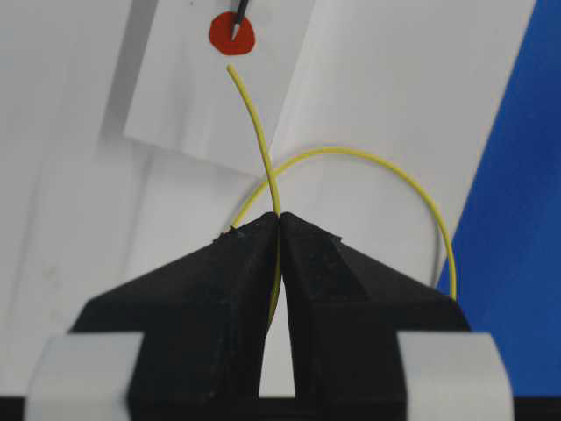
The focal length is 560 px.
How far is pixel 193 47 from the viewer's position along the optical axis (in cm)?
20.4

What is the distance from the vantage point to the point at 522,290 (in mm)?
252

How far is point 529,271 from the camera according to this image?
9.89 inches

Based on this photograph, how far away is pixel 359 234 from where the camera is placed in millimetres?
234

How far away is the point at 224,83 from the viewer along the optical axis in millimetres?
206

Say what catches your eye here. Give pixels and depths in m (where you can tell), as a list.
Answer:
- solder (255, 123)
- white sheet (368, 105): 0.226 m

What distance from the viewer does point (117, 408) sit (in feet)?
0.206

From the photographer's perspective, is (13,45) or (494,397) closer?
(494,397)

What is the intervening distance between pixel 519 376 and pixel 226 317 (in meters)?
0.233

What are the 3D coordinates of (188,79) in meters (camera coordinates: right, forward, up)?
(-0.030, 0.205, 0.047)

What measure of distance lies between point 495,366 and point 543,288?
0.212m

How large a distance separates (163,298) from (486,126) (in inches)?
7.53

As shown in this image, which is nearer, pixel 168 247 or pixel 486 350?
pixel 486 350

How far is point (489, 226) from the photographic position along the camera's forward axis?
0.809 feet

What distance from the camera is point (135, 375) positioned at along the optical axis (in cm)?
6.4

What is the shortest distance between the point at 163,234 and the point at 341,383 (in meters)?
0.172

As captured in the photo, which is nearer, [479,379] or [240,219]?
[479,379]

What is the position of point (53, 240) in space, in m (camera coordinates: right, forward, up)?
(-0.088, 0.226, -0.014)
